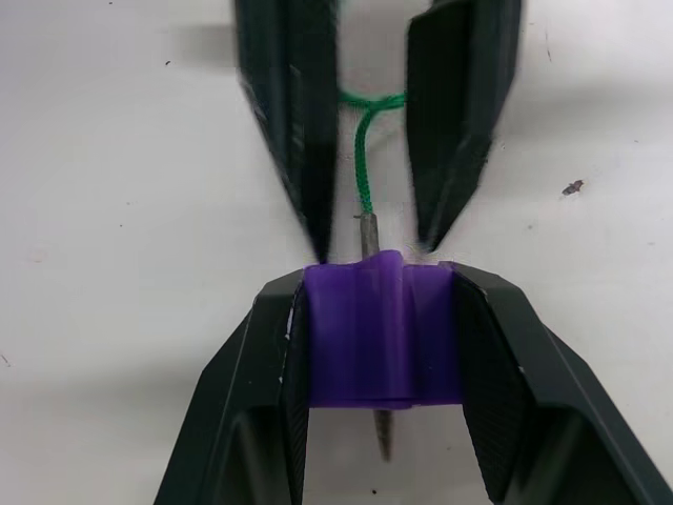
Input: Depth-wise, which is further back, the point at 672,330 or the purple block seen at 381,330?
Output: the point at 672,330
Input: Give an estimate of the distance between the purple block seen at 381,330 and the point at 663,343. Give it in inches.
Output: 3.1 inches
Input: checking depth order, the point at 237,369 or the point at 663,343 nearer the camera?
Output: the point at 237,369
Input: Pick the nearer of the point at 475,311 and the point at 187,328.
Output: the point at 475,311
